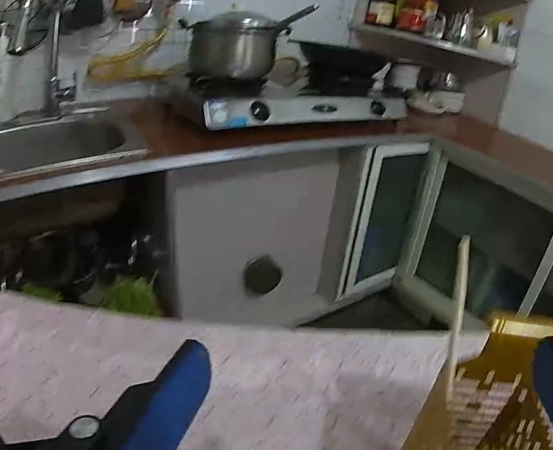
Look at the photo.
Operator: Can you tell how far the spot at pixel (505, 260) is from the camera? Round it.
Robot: ~121 centimeters
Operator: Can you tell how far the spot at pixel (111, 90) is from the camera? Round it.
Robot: ~121 centimeters
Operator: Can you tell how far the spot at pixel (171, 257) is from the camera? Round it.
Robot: ~98 centimeters
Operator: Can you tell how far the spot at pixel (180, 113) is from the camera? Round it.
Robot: ~109 centimeters
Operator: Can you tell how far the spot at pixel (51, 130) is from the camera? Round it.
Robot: ~95 centimeters
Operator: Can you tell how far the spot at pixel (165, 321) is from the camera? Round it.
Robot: ~44 centimeters
